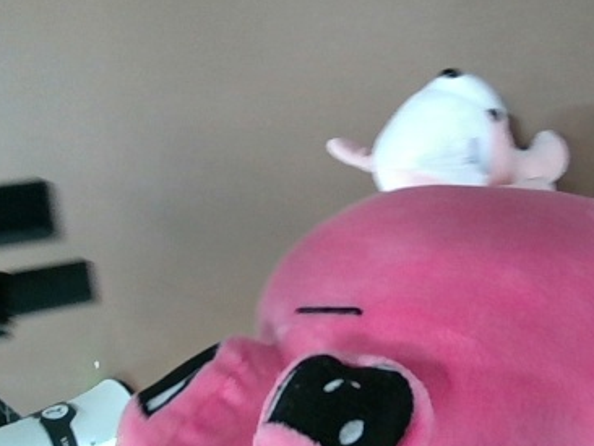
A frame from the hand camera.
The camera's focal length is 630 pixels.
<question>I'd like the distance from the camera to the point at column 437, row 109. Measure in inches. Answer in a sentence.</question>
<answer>The camera depth at the point at column 437, row 109 is 17.2 inches.</answer>
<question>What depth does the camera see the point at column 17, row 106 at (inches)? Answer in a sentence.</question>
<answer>The point at column 17, row 106 lies at roughly 48.0 inches from the camera.</answer>
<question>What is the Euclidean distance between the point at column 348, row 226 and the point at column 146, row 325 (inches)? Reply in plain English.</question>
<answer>Straight-line distance, the point at column 348, row 226 to the point at column 146, row 325: 33.6 inches.</answer>
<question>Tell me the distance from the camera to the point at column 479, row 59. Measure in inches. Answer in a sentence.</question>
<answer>In camera coordinates, the point at column 479, row 59 has a depth of 22.7 inches.</answer>
